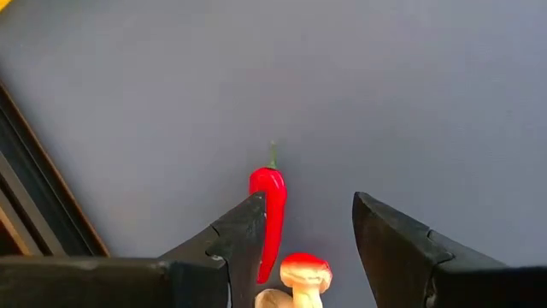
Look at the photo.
how far is the mushroom located at column 301, row 274 away from the gripper tips
4 cm
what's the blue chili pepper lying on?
the chili pepper is actually red, and it's lying on a plain grey surface.
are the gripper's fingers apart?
yes, they're open
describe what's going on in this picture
a dark two-fingered gripper is open above a plain grey surface. a red chili pepper and a couple of mushrooms, one with a red top, sit between its fingers. there's a dark, brown-edged object along the left side and a bit of yellow in the top left corner.
